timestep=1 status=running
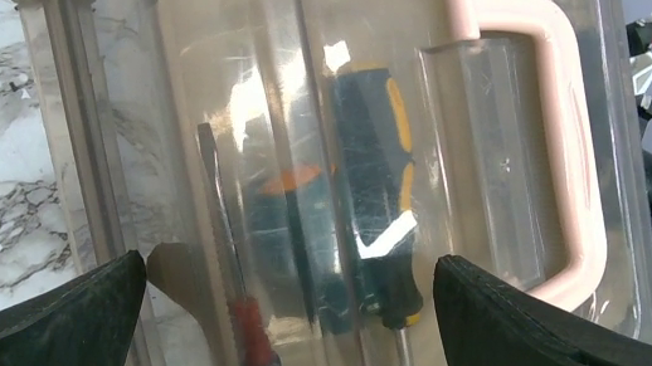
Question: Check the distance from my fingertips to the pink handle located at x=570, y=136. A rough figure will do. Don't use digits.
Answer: Four inches

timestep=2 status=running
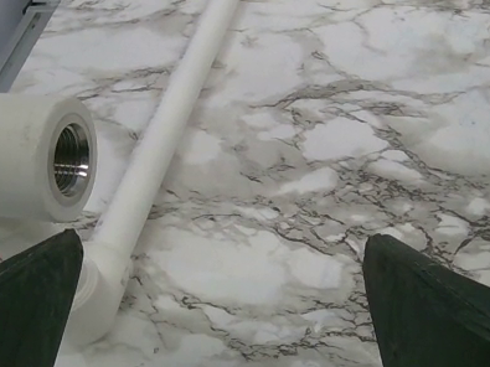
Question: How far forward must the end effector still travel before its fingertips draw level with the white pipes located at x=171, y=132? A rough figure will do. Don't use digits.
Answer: Six inches

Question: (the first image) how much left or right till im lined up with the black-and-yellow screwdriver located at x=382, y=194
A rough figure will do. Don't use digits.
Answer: Right by one inch

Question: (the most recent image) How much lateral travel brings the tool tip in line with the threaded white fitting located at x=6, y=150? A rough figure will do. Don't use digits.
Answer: Left by two inches

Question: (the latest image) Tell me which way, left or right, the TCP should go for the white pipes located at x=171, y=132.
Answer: Left

